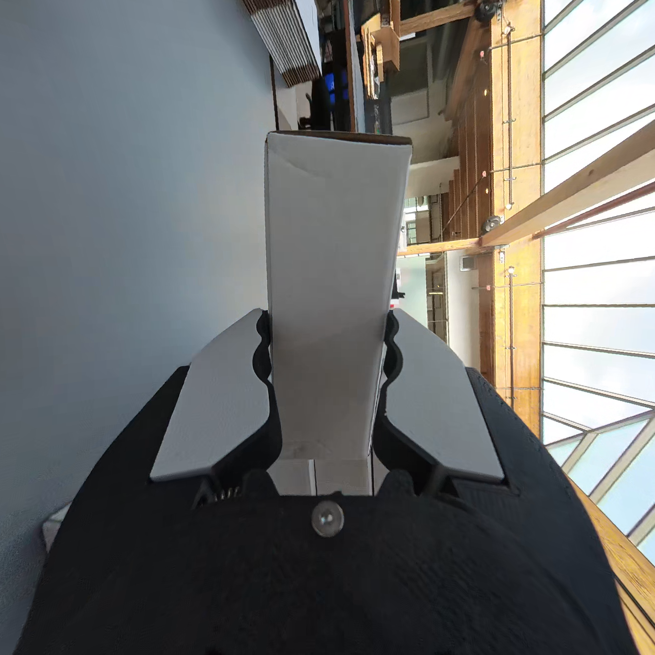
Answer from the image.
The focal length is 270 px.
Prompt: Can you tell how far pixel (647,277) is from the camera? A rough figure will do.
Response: Approximately 446 centimeters.

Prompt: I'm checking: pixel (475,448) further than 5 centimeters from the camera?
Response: Yes.

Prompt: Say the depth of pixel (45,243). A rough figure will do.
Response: Approximately 20 centimeters.

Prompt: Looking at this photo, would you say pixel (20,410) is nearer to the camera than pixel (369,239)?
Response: No.

